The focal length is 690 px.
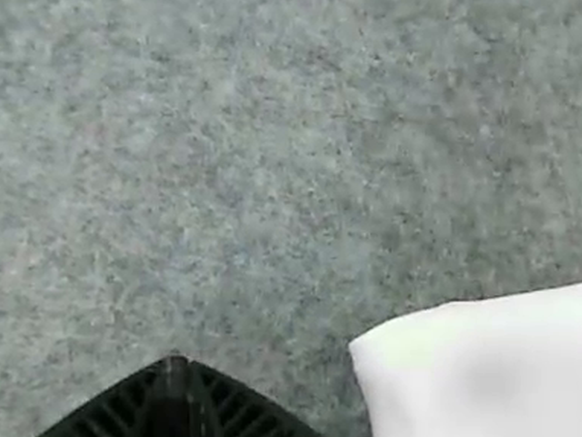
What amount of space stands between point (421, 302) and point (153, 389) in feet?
0.203

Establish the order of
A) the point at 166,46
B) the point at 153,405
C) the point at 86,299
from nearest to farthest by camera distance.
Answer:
the point at 153,405, the point at 86,299, the point at 166,46

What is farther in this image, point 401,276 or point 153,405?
point 401,276

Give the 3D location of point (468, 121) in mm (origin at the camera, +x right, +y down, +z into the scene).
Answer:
(39, -22, 163)

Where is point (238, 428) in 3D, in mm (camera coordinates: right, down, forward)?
(-8, 33, 106)

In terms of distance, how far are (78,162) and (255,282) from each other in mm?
46

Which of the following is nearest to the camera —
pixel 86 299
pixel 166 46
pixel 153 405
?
pixel 153 405

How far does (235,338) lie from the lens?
0.139 meters

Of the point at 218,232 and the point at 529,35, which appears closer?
the point at 218,232

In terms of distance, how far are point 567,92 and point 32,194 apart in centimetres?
12.3

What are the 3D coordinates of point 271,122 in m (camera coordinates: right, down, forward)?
(-0.004, -0.021, 0.155)

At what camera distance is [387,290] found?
0.148 metres

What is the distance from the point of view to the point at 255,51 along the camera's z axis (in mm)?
160

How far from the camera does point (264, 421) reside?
0.346ft

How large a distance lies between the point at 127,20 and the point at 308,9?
42 millimetres

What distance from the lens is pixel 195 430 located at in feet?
0.362

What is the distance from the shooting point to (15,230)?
0.139 meters

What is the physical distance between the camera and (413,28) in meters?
0.169

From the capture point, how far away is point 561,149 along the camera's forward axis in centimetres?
16.5

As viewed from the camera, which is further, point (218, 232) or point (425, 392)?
point (218, 232)

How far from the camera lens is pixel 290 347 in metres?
0.141

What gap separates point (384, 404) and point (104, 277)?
0.198 feet
